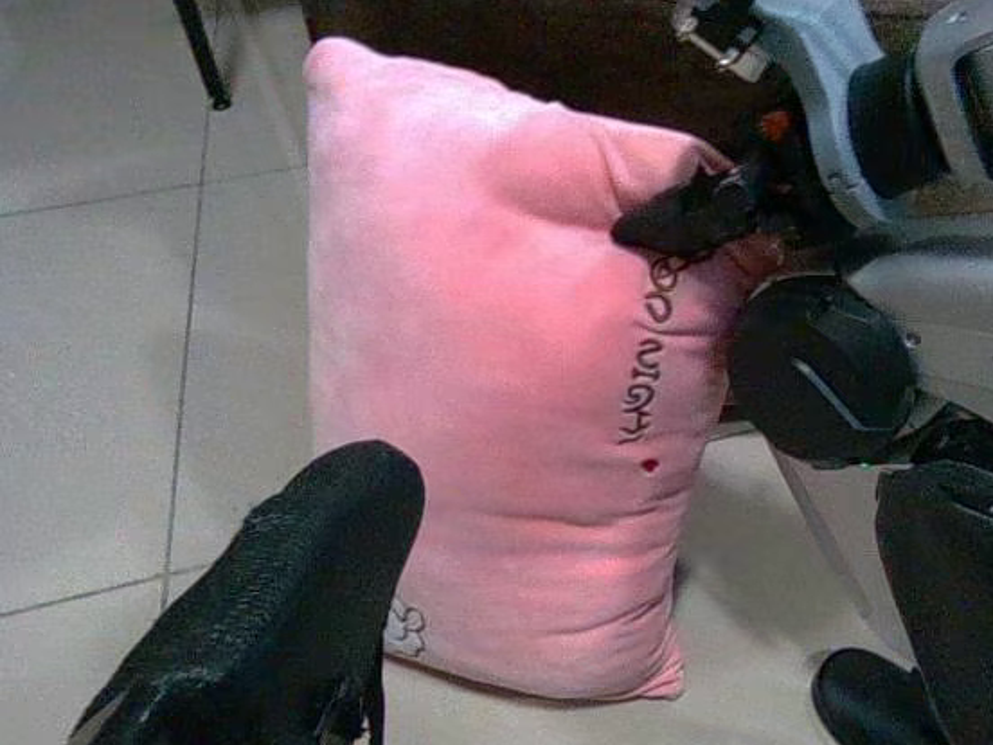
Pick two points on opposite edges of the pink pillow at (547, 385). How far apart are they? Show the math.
Physical size: about 22.5 cm
Endpoints: (312, 344), (714, 415)
Size in pixels = sqrt((714 - 312)^2 + (415 - 344)^2) = 408 px
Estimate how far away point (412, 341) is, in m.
0.367
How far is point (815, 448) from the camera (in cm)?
32.2
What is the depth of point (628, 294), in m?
0.340
